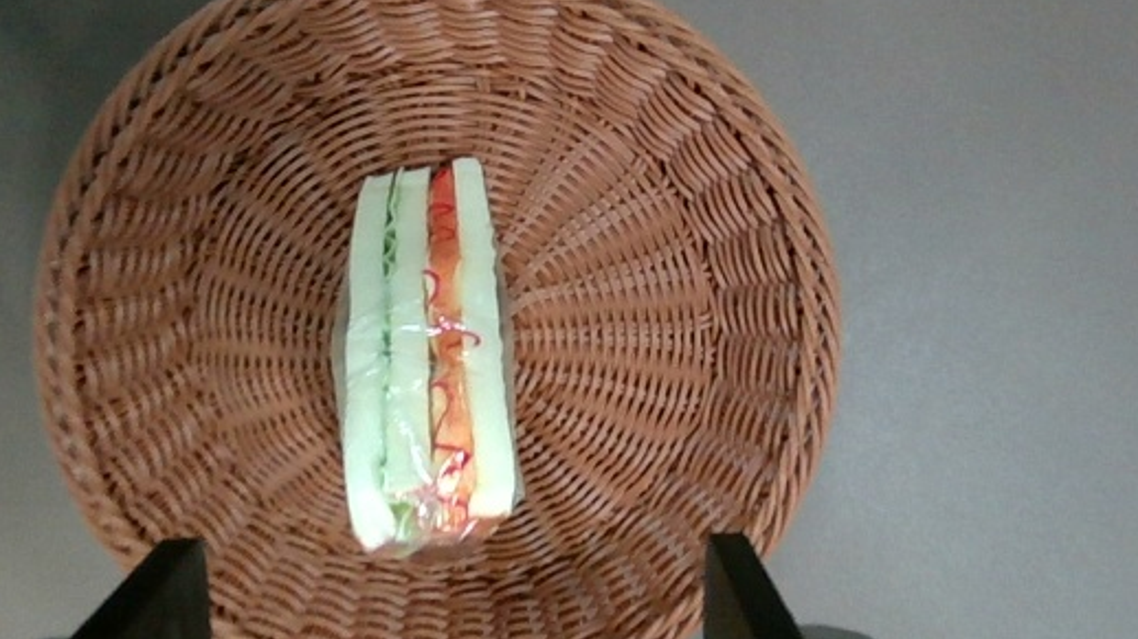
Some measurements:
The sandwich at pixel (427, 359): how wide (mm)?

approximately 56 millimeters

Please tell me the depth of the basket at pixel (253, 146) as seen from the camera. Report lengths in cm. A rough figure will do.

approximately 34 centimeters

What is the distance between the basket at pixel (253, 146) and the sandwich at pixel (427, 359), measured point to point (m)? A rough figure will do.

approximately 0.13 meters

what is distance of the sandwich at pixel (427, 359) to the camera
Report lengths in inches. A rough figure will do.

approximately 11 inches

